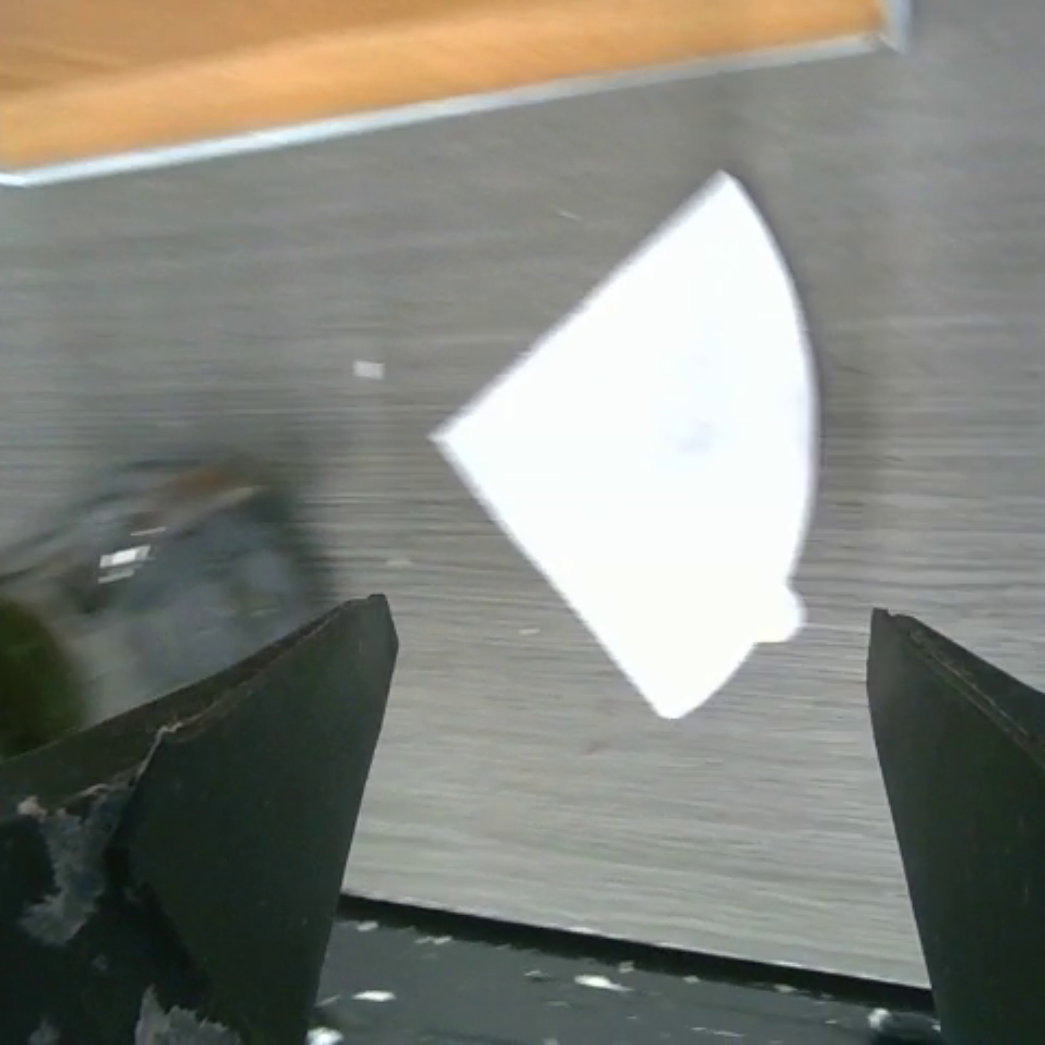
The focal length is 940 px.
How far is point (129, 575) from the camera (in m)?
0.238
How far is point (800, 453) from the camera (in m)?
0.266
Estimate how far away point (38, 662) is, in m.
0.217
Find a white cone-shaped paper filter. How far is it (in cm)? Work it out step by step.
Location: (632, 447)
Edges: (549, 578), (811, 358)
Apparent span = √((811 - 549)² + (578 - 358)²) = 342 px
Physical span ≈ 10.4 cm
Depth = focal length · physical span / apparent span = 940 · 10.4 / 342 = 28.6 cm
